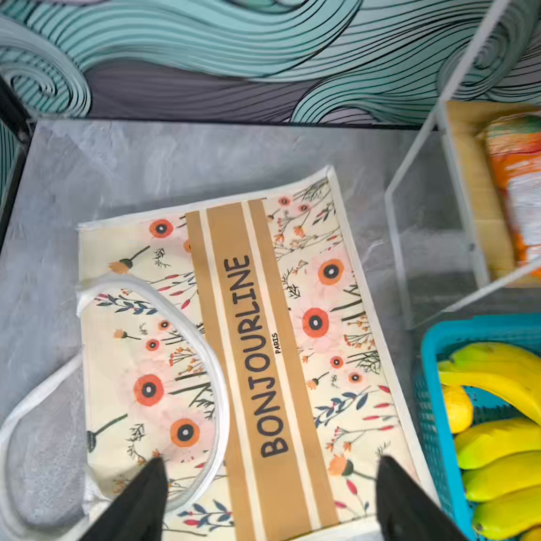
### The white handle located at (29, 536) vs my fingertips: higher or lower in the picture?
Lower.

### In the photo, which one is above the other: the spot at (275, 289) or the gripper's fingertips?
The spot at (275, 289).

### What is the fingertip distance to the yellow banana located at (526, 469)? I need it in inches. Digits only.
15.5

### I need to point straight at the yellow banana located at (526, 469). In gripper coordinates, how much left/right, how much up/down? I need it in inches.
11.0 right / 9.0 down

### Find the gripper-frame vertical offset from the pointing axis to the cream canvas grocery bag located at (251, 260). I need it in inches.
2.1 down

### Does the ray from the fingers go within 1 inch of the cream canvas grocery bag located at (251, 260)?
No.

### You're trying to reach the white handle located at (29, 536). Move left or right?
left

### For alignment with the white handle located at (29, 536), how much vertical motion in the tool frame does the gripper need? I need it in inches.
10.9 down

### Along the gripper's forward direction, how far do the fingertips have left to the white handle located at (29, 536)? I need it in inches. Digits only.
5.0

